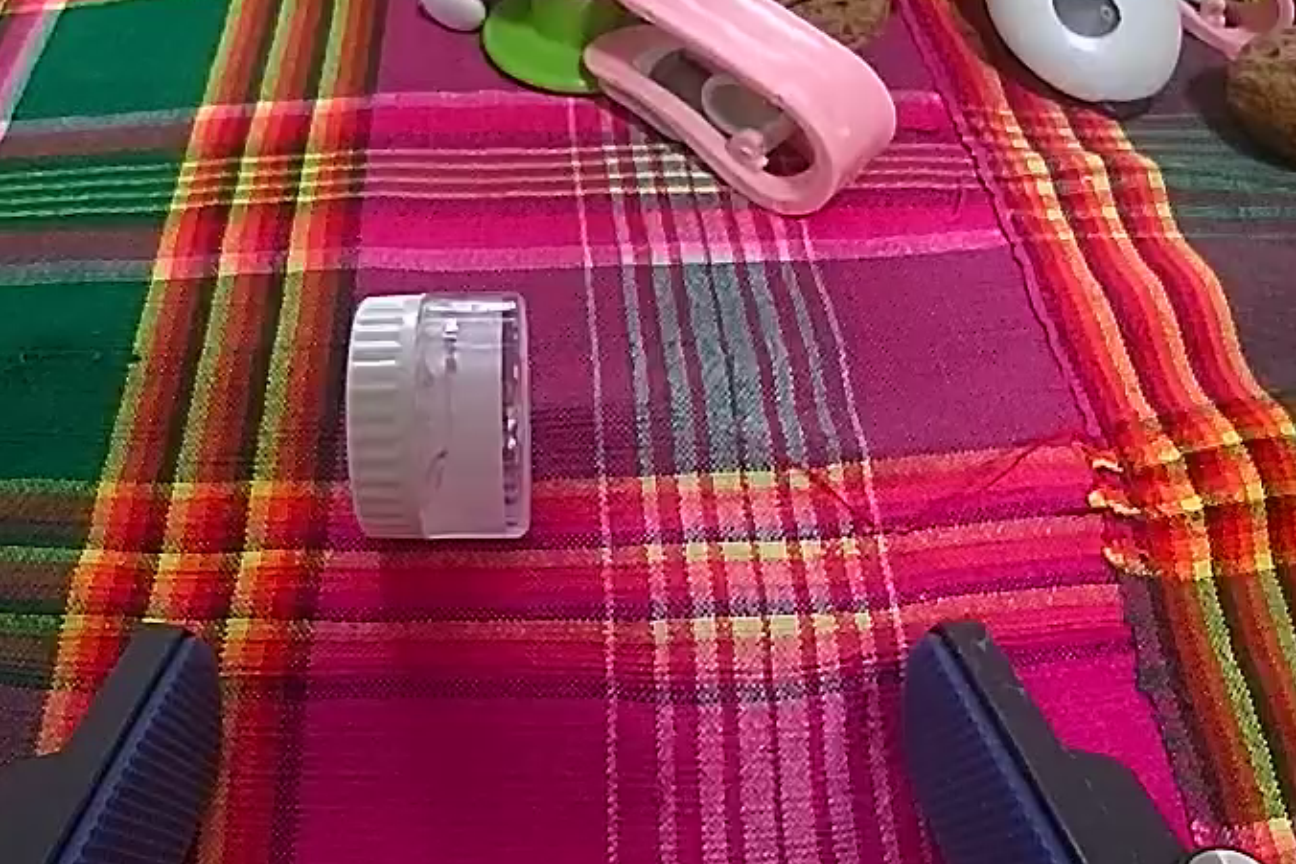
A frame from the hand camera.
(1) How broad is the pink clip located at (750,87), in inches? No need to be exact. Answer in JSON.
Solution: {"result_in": 1}
